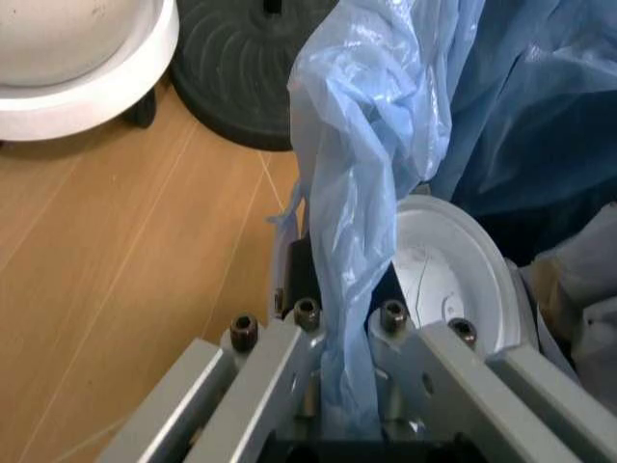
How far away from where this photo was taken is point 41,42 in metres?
0.376

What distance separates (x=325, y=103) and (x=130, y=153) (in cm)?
55.0

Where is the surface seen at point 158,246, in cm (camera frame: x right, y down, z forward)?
(-22.5, 1.8, 47.9)

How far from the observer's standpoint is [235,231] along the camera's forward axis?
51.1cm

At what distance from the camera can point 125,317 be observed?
432mm

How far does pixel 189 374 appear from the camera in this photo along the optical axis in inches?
2.96

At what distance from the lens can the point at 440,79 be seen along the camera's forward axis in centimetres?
11.0

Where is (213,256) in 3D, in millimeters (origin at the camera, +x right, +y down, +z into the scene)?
(-143, 30, 489)

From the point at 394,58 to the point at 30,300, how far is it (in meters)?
0.528

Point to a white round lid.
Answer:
[448,275]

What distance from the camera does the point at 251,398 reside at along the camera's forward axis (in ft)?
0.219

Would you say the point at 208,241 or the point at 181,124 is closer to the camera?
the point at 208,241

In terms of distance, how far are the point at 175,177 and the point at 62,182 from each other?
17.1 cm

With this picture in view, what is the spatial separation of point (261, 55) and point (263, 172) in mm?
173

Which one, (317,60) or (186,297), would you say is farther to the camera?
(186,297)

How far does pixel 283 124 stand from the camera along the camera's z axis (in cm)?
55.9

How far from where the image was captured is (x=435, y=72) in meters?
0.107

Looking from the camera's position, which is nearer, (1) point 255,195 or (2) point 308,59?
(2) point 308,59

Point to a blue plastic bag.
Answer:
(372, 193)
